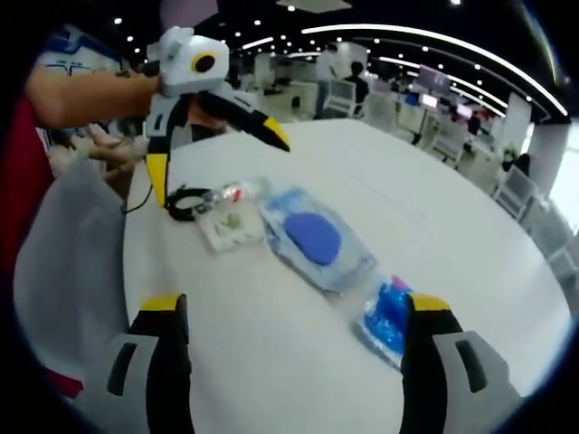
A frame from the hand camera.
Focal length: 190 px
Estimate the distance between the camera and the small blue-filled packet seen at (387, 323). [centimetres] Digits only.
19.9
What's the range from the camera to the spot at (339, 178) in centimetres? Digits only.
48.0
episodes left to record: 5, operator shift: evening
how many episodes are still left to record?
5 episodes
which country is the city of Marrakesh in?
Morocco
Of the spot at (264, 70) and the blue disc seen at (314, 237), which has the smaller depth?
blue disc seen at (314, 237)
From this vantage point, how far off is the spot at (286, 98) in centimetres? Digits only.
457.6
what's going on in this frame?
A gripper camera looks across a white table with a few small packets on it, while someone's arm reaches in with another yellow-tipped gripper in an open-plan office.
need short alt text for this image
Wrist-camera view of clear packets on a white table in a busy office.
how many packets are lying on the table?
There are three packets on the table.
